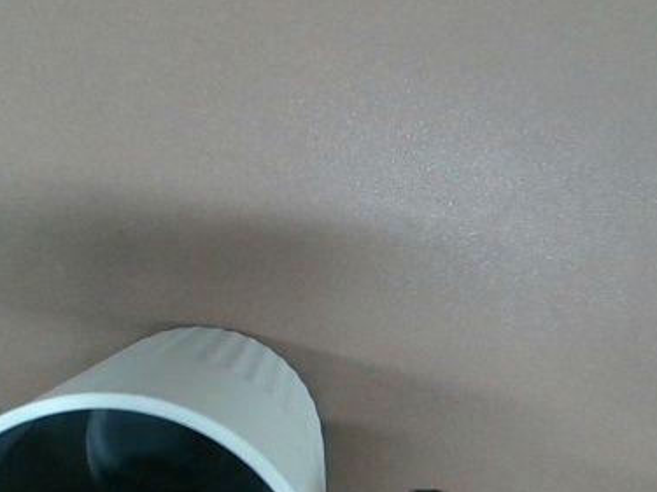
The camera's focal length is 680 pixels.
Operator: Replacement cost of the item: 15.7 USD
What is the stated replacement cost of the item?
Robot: 15.7 USD
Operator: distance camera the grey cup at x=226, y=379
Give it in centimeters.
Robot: 15.7
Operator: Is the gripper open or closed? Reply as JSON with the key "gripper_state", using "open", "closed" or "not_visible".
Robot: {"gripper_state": "not_visible"}
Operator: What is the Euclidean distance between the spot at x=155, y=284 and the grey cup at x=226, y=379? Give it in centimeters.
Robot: 5.7
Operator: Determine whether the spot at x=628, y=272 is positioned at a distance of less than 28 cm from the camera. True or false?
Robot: true
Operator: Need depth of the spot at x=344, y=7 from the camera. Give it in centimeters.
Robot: 19.7
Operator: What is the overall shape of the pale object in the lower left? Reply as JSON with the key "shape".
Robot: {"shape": "cylinder"}
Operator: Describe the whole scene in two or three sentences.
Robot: A pale, hollow object with a dark interior and a ridged far end sits in the lower left, partly cut off by the frame. It rests on a plain brownish surface that is otherwise mostly empty. Soft shadows cross the surface, and there is a faint shine toward the upper right.
